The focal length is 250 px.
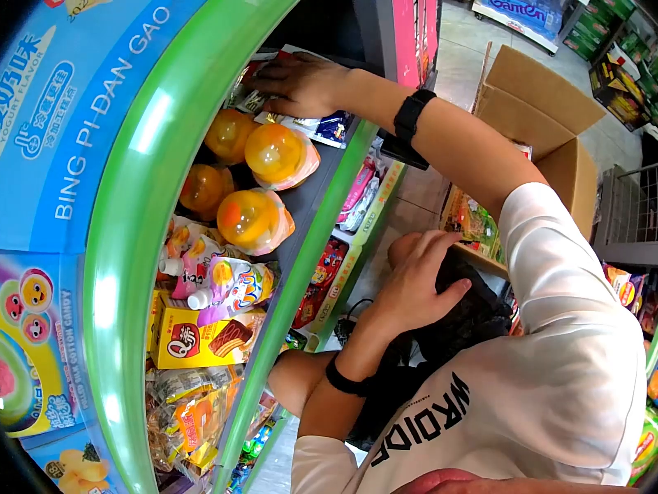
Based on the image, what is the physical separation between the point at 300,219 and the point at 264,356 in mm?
236

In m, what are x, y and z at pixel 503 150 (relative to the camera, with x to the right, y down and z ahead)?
(0.170, -0.094, 0.191)

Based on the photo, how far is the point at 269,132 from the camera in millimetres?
281

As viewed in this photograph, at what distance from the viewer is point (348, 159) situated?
1.192ft

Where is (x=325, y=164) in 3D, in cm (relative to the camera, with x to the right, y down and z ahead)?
(-0.5, -12.0, 35.8)

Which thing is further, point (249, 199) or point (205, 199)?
point (205, 199)

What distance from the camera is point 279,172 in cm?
29.4

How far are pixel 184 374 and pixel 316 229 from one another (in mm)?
289

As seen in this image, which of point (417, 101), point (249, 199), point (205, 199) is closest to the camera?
point (417, 101)

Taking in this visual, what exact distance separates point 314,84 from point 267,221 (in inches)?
7.70

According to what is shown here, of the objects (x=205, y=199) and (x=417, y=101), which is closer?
(x=417, y=101)

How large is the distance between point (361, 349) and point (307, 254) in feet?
0.52

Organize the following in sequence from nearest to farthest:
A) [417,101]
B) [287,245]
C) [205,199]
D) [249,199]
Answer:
[417,101]
[249,199]
[205,199]
[287,245]

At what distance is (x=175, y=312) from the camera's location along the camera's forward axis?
0.818 ft

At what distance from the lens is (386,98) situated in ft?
0.82

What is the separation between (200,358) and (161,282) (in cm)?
11.8

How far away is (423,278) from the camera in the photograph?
0.29 m

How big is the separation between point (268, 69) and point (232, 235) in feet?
0.90

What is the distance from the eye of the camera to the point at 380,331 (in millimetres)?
298

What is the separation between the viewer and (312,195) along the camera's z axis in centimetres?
36.8

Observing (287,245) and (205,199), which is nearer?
(205,199)

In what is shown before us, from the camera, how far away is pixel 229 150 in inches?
12.55

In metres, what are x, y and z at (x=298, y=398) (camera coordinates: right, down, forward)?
(-0.053, 0.250, 0.362)
